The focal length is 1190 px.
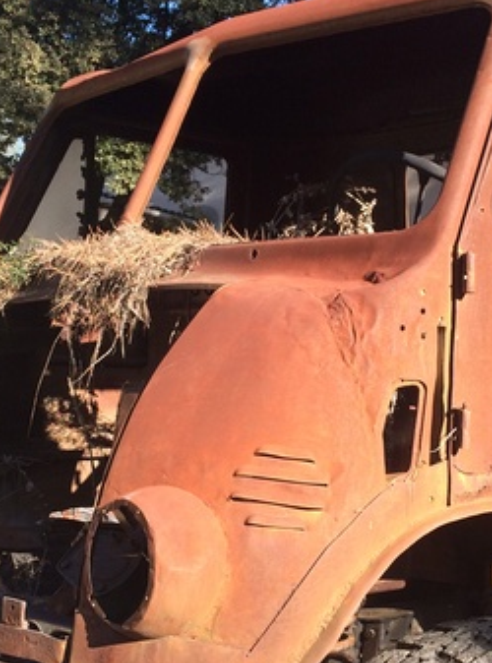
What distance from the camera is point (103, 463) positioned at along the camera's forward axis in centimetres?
400

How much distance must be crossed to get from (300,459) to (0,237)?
2388mm

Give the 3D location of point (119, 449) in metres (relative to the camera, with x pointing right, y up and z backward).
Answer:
(-0.30, -0.28, -2.80)

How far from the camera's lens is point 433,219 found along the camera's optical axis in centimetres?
299

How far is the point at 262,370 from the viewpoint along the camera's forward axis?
2736 millimetres

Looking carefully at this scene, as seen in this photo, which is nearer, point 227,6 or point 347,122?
point 347,122

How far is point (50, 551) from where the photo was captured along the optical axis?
3.62m

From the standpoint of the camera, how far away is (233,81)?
4.58m

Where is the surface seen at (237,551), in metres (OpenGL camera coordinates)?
(-0.02, -0.48, -2.57)

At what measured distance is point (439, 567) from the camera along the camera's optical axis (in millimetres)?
3459

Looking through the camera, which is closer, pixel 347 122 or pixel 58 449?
pixel 58 449

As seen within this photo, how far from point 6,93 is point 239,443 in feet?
31.1

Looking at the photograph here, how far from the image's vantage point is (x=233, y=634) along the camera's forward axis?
251 cm

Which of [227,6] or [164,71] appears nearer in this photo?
[164,71]

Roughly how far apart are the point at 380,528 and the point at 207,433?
17.8 inches

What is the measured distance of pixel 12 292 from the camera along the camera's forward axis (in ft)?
12.8

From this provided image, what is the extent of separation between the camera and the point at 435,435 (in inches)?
112

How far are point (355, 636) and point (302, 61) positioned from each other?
229cm

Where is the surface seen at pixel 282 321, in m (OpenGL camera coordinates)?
(0.09, 0.02, -2.79)

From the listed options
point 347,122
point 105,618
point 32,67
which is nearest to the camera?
point 105,618

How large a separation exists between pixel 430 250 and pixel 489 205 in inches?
9.0

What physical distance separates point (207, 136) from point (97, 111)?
1.64ft

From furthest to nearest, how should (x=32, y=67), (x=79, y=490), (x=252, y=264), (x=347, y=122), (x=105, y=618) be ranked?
(x=32, y=67), (x=347, y=122), (x=79, y=490), (x=252, y=264), (x=105, y=618)
